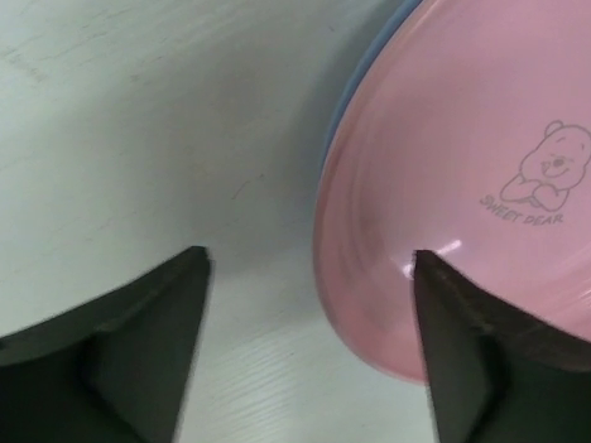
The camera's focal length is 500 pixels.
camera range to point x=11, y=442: 6.5 cm
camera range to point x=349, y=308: 19.0 cm
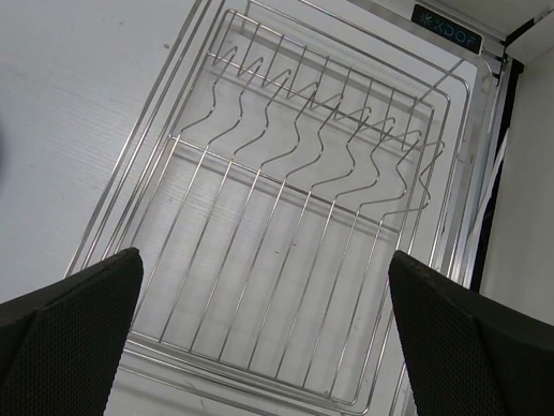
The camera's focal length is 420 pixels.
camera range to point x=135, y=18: 47.8 cm
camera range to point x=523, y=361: 6.7 cm
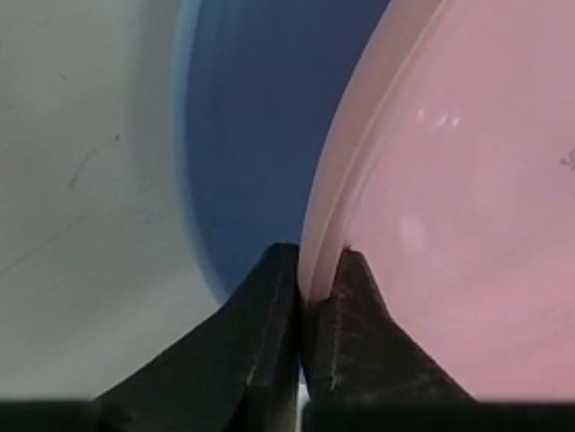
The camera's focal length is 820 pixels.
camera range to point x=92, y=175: 18.1 cm
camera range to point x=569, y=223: 18.2 cm
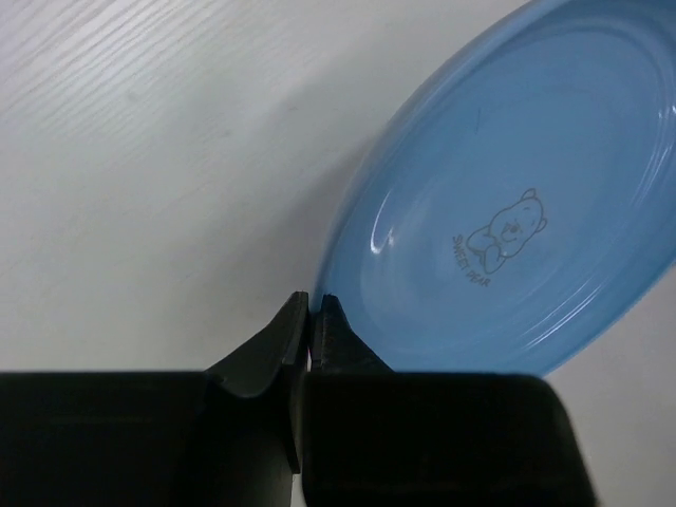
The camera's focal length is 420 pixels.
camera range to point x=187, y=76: 22.7 cm
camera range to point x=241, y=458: 5.4 cm
